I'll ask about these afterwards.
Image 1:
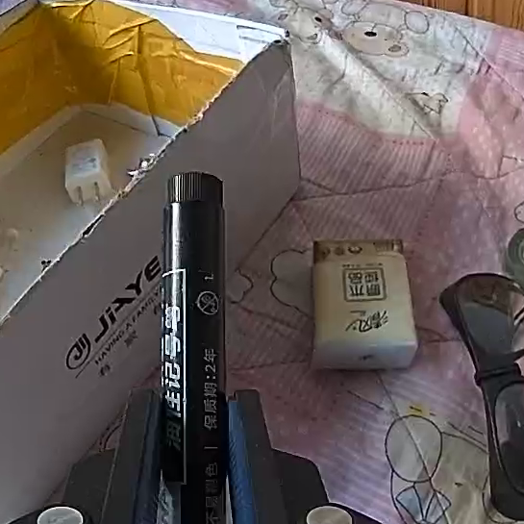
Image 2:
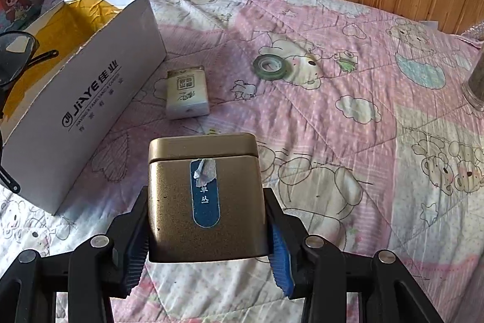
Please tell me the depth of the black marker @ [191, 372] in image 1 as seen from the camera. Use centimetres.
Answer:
Maybe 11.9 cm.
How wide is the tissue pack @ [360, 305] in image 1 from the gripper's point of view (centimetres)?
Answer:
5.4 cm wide.
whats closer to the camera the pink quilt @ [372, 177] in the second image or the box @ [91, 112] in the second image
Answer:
The pink quilt is the nearer one.
